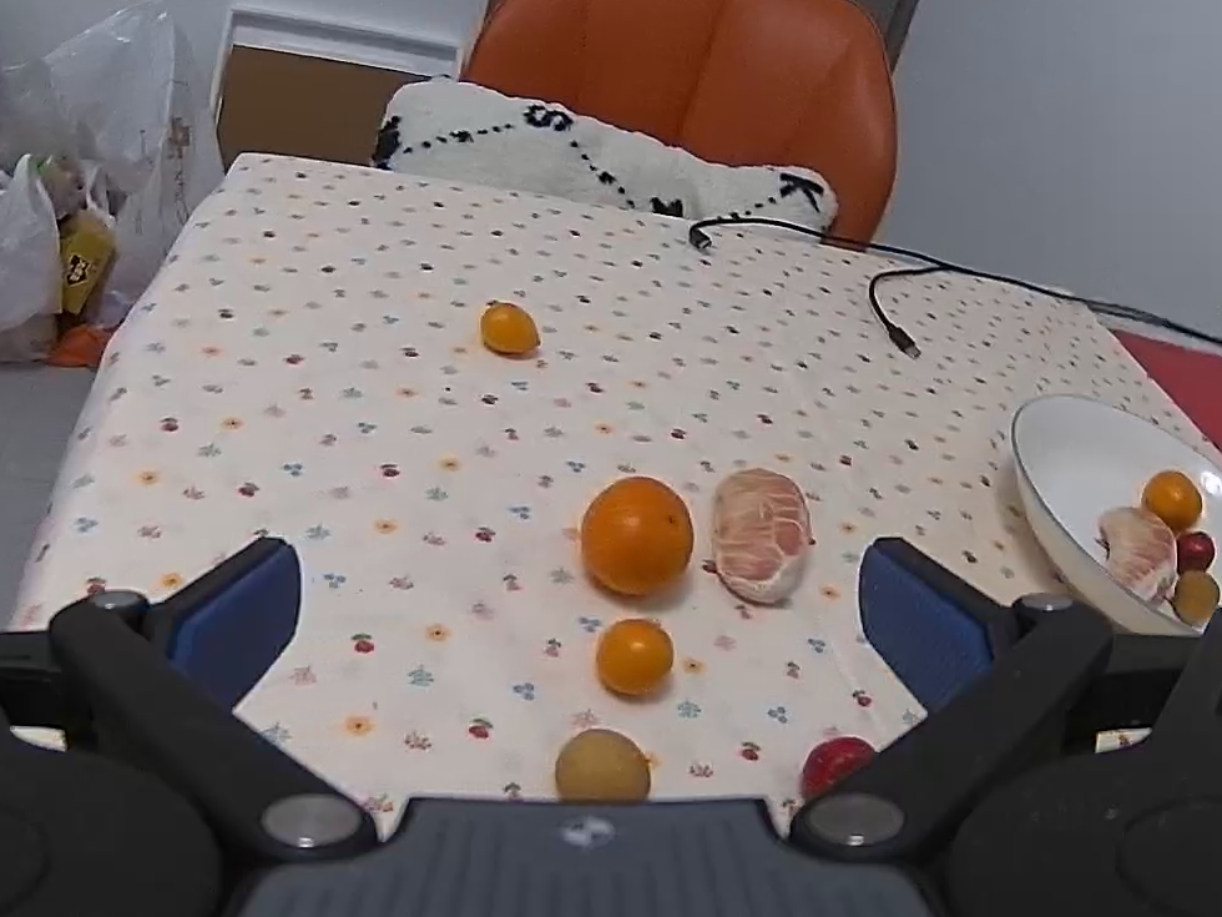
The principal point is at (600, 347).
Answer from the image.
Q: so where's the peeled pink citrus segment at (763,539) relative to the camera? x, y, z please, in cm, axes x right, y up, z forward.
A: [7.0, -8.2, 35.2]
